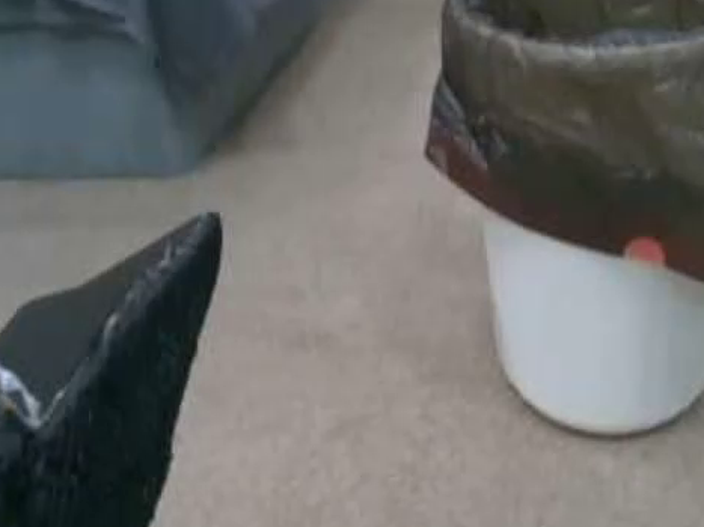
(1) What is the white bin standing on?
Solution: The floor.
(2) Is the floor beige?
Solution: Yes, it's beige.
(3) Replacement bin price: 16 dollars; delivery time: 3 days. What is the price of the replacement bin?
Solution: The replacement bin costs 16 dollars.
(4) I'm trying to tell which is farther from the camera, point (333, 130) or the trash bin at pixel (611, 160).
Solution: Point (333, 130)
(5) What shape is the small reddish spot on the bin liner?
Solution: Round.
